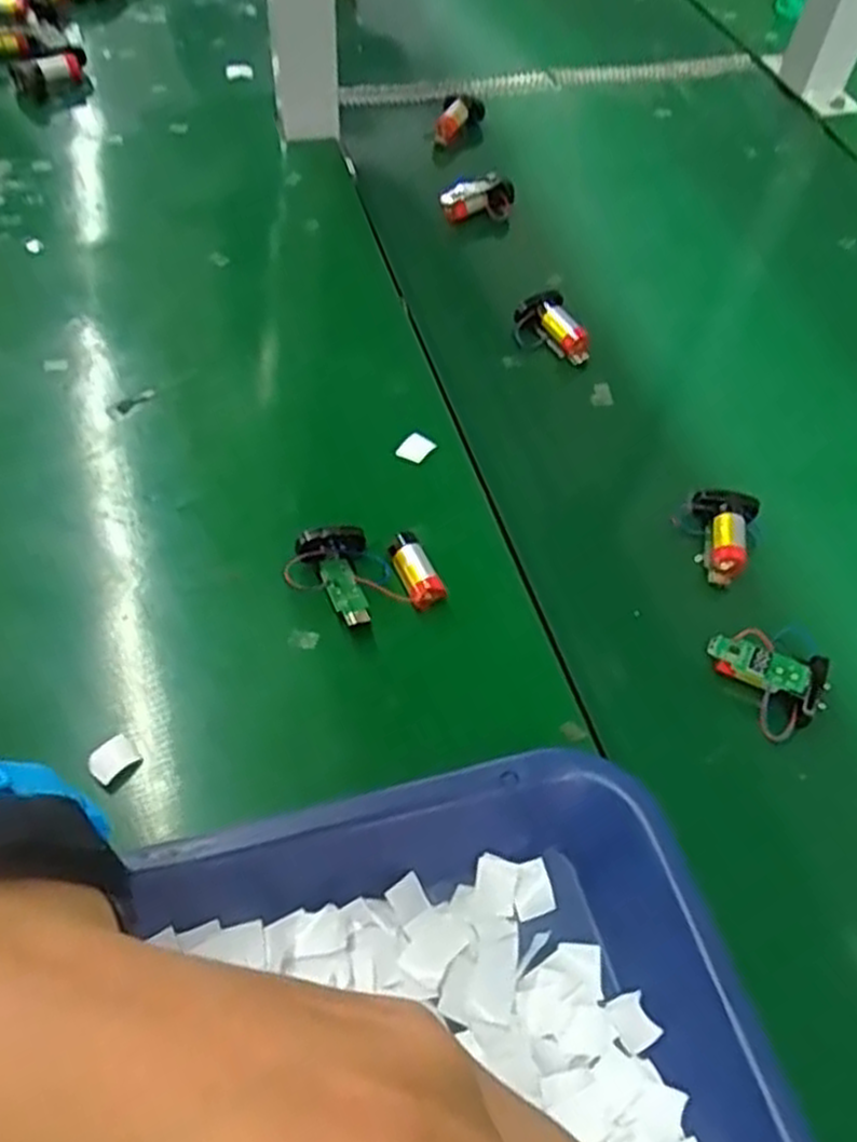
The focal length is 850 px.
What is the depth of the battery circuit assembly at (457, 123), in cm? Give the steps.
Edges: (450, 95), (449, 146)
Real span ≈ 4.1 cm
Apparent span = √((450 − 449)² + (146 − 95)²) = 51 px
Depth = focal length × real span / apparent span = 850 × 4.1 / 51 = 68.3 cm
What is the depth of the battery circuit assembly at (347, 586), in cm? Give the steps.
Edges: (283, 576), (441, 577)
Real span ≈ 7.3 cm
Apparent span = √((441 − 283)² + (577 − 576)²) = 158 px
Depth = focal length × real span / apparent span = 850 × 7.3 / 158 = 39.3 cm
